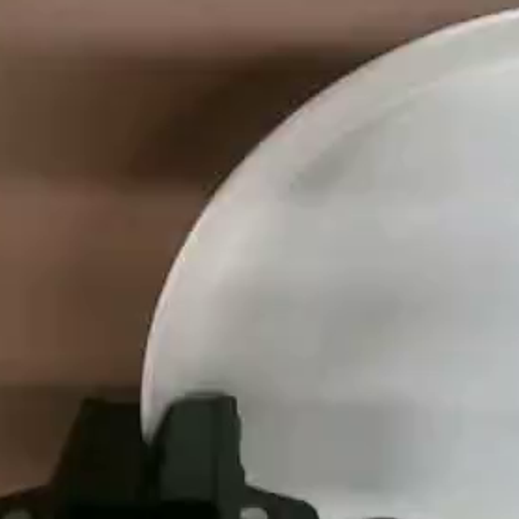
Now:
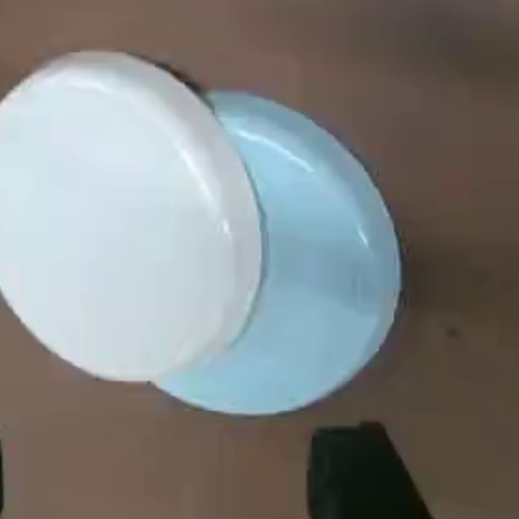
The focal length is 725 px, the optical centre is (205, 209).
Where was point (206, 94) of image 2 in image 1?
out of view
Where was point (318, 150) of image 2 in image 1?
out of view
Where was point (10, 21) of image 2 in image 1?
out of view
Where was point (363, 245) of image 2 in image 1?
out of view
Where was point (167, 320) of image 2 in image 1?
out of view
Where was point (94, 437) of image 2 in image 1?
out of view
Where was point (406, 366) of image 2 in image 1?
out of view
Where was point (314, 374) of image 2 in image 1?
out of view
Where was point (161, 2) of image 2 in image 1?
out of view
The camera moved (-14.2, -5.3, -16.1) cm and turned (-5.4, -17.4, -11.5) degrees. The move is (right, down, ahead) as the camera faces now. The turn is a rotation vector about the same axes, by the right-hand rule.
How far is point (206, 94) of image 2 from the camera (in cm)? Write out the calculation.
In image 1: out of view, so can't triangulate
Depth ≈ 35.9 cm
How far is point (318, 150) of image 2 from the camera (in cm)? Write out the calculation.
In image 1: out of view, so can't triangulate
Depth ≈ 33.6 cm
